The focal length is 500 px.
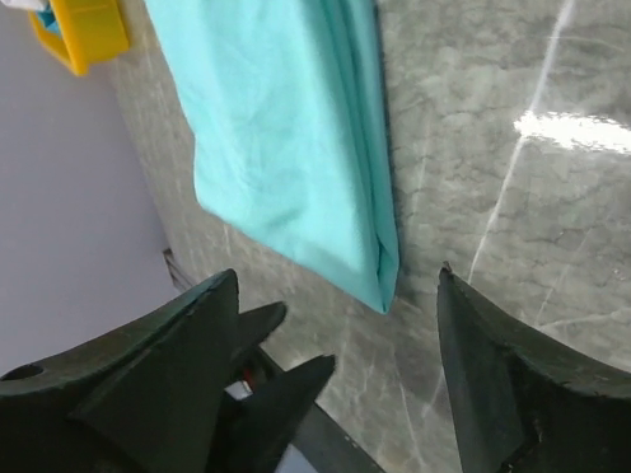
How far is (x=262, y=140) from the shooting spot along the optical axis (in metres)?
0.289

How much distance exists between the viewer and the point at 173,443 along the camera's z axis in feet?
0.330

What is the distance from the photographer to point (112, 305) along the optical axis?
86.3 cm

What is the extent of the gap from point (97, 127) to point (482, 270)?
70.9cm

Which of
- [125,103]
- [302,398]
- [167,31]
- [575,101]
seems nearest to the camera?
[575,101]

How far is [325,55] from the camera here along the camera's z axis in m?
0.207

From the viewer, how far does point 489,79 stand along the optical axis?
0.168m

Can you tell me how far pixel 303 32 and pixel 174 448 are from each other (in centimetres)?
16.5

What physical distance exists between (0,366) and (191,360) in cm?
83.8

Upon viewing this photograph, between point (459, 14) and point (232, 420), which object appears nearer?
point (459, 14)

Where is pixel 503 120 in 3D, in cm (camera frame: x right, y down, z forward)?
(6.6, -4.1, 17.0)

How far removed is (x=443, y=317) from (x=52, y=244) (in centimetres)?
78.0

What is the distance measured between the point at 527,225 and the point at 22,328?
0.824m

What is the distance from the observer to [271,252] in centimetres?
42.6

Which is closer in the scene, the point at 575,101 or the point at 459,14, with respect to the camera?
the point at 575,101

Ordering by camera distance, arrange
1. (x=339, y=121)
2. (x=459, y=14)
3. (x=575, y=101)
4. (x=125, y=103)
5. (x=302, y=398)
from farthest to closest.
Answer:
(x=125, y=103) → (x=302, y=398) → (x=339, y=121) → (x=459, y=14) → (x=575, y=101)

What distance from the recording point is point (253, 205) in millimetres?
324

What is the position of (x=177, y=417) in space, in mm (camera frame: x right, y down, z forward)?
(-27, 36, 103)

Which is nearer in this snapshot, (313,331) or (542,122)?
(542,122)

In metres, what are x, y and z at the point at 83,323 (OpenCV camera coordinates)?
(-0.377, 0.141, 0.846)

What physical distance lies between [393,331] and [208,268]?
0.400 metres

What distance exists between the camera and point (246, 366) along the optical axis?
24.52 inches

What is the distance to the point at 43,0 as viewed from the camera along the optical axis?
50.5cm
